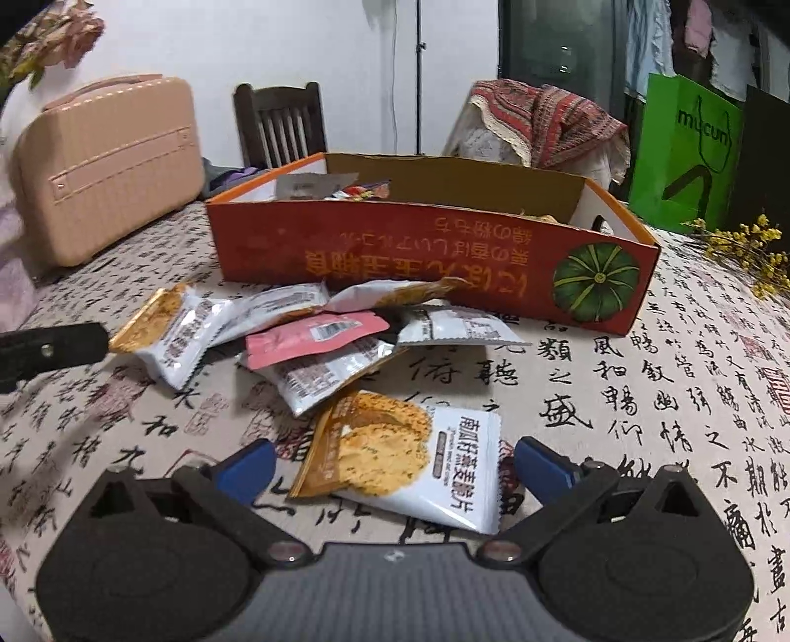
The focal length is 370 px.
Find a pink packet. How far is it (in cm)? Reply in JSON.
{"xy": [325, 333], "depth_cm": 17.9}
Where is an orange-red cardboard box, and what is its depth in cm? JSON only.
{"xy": [451, 217], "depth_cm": 20.6}
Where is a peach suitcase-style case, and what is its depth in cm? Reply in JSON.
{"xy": [141, 139], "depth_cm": 36.5}
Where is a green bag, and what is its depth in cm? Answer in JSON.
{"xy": [690, 190], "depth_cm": 40.5}
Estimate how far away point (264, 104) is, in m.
0.774
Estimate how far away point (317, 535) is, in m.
0.127
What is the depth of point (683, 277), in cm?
31.2
